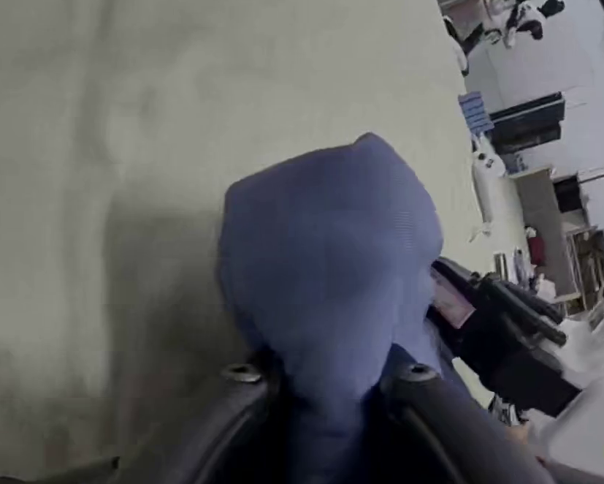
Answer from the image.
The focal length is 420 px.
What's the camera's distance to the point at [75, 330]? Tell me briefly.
About 0.095 metres.
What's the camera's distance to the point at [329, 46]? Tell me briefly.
About 0.250 metres.
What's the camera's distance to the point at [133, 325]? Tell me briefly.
About 0.110 metres.
